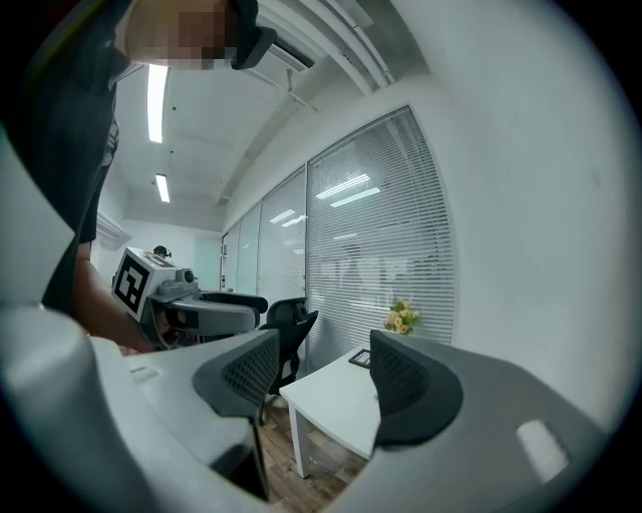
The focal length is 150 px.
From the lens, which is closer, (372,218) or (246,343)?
(246,343)

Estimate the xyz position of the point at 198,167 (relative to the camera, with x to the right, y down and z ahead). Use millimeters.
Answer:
(-2816, -1974, 2602)

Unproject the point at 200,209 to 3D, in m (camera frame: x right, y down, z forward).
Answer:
(-3.873, -1.420, 3.969)

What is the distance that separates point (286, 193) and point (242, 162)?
7.023 feet

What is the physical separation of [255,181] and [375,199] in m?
2.61

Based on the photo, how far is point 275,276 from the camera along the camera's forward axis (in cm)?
182.1

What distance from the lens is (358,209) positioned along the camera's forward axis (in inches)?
43.35

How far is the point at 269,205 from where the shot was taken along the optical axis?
2158 millimetres

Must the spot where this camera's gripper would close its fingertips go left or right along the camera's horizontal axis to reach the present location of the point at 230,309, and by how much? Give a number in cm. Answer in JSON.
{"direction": "left", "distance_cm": 9.3}

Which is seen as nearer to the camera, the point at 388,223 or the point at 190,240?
the point at 388,223

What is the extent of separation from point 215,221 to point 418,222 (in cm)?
541.3

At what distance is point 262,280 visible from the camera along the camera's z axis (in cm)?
206.7

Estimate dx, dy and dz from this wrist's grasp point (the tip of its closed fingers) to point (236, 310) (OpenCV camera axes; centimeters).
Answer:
(-8.7, 0.8, 4.2)

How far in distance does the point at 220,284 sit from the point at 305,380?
4.66m

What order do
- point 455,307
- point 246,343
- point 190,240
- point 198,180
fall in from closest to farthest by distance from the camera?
point 246,343 < point 455,307 < point 198,180 < point 190,240

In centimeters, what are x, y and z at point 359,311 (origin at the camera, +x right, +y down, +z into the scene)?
(26.2, 39.7, 101.1)

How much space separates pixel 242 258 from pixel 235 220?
118.9 centimetres

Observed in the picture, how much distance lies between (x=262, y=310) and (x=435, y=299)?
86.7cm

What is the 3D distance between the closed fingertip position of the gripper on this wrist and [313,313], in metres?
1.11

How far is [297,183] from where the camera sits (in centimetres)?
169.5

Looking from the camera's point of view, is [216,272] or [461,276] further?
[216,272]

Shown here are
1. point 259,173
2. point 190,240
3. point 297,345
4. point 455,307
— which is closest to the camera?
point 455,307

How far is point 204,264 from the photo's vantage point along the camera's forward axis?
12.941 feet

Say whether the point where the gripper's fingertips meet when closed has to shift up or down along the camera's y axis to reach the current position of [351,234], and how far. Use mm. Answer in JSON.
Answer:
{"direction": "up", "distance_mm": 200}

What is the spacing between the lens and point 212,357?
0.153 feet

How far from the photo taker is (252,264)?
7.823 ft

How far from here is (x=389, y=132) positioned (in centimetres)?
94.7
